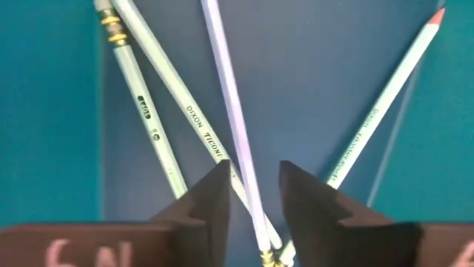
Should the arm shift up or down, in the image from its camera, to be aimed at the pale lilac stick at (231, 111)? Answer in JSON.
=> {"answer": "up"}
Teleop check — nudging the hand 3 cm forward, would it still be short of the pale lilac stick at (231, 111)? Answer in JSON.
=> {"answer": false}
